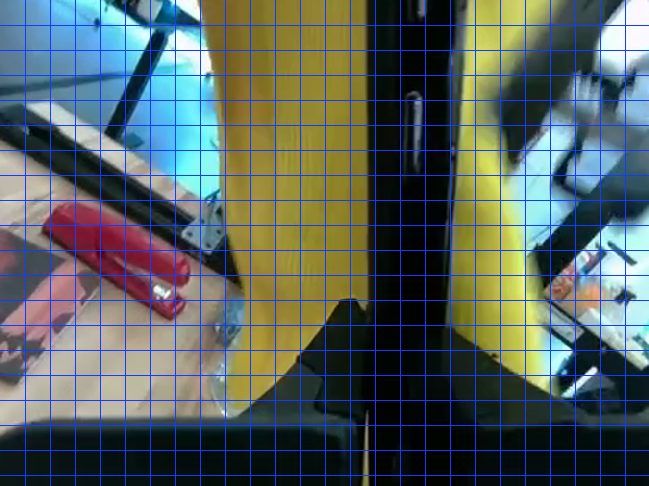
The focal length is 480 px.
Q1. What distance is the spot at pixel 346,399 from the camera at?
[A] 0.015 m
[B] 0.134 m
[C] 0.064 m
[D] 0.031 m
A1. [C]

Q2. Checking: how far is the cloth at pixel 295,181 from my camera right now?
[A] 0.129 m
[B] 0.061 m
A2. [A]

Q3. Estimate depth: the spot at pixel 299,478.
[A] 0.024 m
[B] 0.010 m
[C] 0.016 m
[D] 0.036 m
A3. [D]

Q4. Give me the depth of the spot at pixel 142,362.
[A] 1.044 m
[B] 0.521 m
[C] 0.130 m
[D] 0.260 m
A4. [B]

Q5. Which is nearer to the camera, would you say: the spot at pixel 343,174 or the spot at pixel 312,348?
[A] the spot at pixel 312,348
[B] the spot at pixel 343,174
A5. [A]

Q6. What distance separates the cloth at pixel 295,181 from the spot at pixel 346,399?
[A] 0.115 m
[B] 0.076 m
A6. [B]

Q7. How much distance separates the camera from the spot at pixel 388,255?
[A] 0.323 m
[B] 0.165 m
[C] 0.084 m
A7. [C]

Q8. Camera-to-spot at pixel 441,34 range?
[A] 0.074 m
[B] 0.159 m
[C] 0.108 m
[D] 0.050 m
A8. [A]

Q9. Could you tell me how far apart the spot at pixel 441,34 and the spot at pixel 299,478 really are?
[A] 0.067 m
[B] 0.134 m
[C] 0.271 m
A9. [A]

